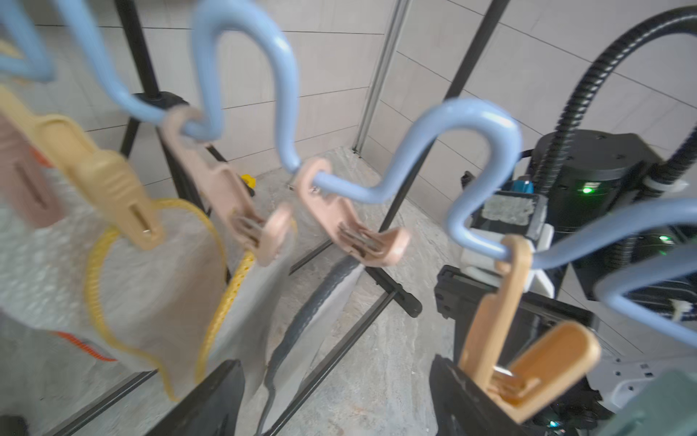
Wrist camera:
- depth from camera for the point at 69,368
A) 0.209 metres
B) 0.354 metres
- B)
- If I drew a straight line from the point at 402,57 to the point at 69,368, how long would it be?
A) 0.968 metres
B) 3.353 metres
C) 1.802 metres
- A)
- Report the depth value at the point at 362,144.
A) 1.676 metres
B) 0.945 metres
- B)
